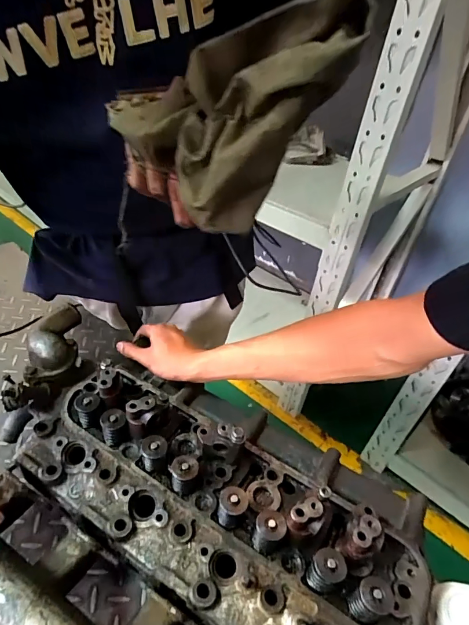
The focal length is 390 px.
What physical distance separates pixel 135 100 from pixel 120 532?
1.356 ft

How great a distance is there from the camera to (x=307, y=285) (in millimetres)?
2190

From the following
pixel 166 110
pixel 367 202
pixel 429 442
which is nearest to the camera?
pixel 166 110

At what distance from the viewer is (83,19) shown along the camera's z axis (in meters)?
0.398

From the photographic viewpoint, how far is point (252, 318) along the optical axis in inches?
68.46

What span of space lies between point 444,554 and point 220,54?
1465mm

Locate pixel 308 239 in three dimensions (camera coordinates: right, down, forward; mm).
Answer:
(202, -200, 1130)

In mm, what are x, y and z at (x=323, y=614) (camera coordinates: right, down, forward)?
(84, 289, 365)

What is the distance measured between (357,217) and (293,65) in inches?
35.74

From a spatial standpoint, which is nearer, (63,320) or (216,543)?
(216,543)

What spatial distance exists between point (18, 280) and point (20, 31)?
0.557m

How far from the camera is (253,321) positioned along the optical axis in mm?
1745

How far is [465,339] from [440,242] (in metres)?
1.423

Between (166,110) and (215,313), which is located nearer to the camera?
(166,110)

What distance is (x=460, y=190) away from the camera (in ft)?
4.775

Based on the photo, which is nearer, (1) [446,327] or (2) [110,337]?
(1) [446,327]

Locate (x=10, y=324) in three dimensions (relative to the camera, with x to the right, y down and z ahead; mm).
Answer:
(-435, 24, 730)

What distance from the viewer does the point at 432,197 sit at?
1450 millimetres

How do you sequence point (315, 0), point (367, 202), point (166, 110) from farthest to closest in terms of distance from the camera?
1. point (367, 202)
2. point (166, 110)
3. point (315, 0)

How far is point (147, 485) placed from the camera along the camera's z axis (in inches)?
17.25

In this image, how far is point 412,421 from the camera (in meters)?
1.242

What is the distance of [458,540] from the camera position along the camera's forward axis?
1215mm

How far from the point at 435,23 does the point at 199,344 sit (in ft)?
2.525
